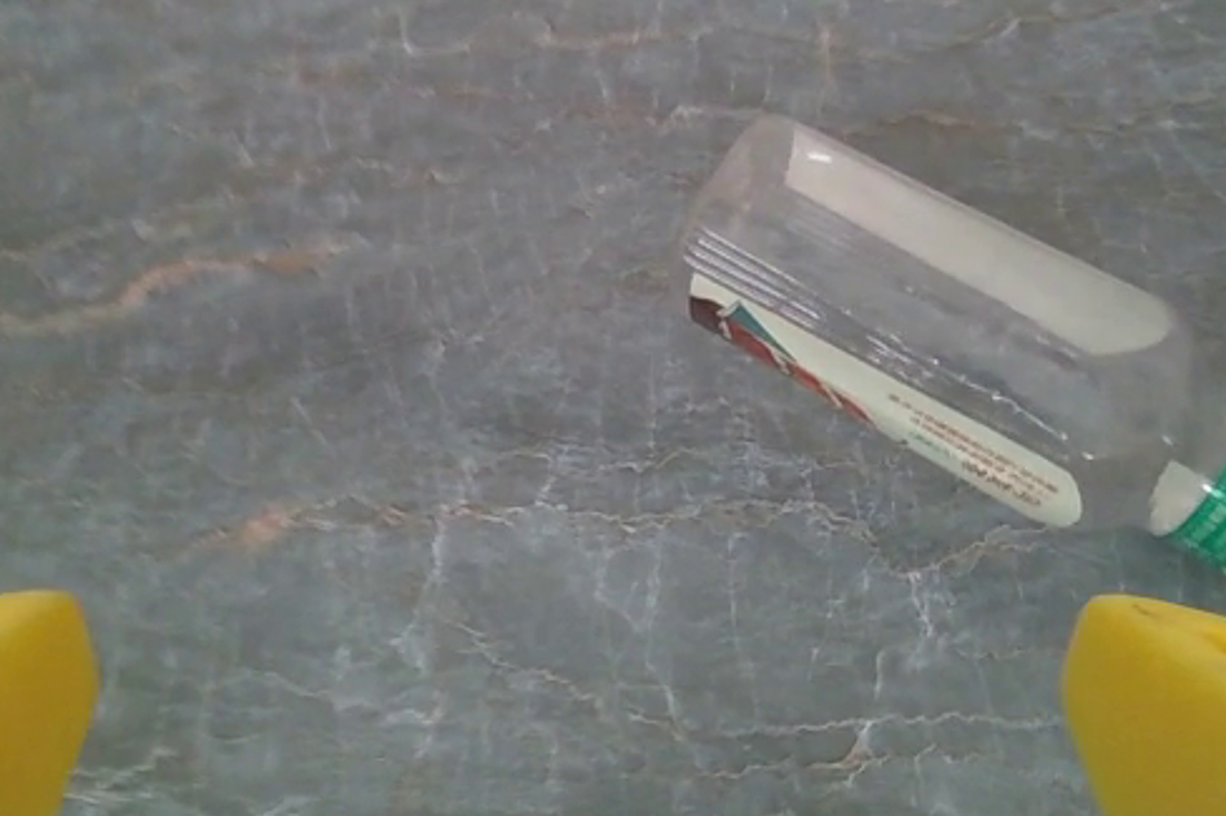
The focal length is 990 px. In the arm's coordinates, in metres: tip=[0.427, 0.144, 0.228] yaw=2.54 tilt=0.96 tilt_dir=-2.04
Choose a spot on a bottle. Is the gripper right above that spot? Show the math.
Bottle: at (1021, 367)
Going straight down, the gripper lands at: (706, 746)
Gap right in the picture ≈ 0.088 m
Gap up in the picture ≈ 0.084 m
Picture right, in the arm's axes = (cos(yaw), sin(yaw)) = (cos(2.54), sin(2.54)) = (-0.824, 0.566)
Picture up, in the arm's axes = (-sin(yaw), cos(yaw)) = (-0.566, -0.824)
Move = gap right * picture right + gap up * picture up = 0.088 * (-0.824, 0.566) + 0.084 * (-0.566, -0.824) = (-0.120, -0.019) m
Goal = tip + move = (0.427, 0.144) + (-0.120, -0.019) = (0.307, 0.125) m
Length of the move = sqrt((-0.120)^2 + (-0.019)^2) = 0.121 m
Lined up (within 0.02 m)? 0.121 >= 0.02, so no
